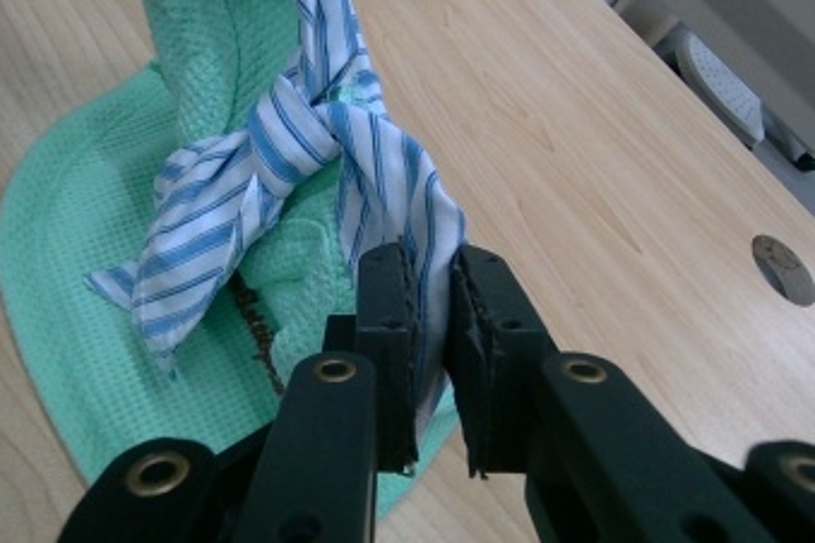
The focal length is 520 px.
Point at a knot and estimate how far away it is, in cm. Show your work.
Position in the image: (294, 145)
Opposite edges: (256, 104), (311, 174)
Size in the image = sqrt((311 - 256)^2 + (174 - 104)^2) = 89 px
Physical size: about 1.7 cm
Depth = focal length * physical size / size in the image = 520 * 1.7 / 89 = 9.9 cm
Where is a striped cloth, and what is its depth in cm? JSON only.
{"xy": [227, 178], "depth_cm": 10.9}
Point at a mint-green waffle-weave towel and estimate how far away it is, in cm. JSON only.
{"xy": [75, 212], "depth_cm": 17.1}
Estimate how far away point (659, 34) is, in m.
1.567
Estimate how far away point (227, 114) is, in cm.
13.4
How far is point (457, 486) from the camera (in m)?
0.175
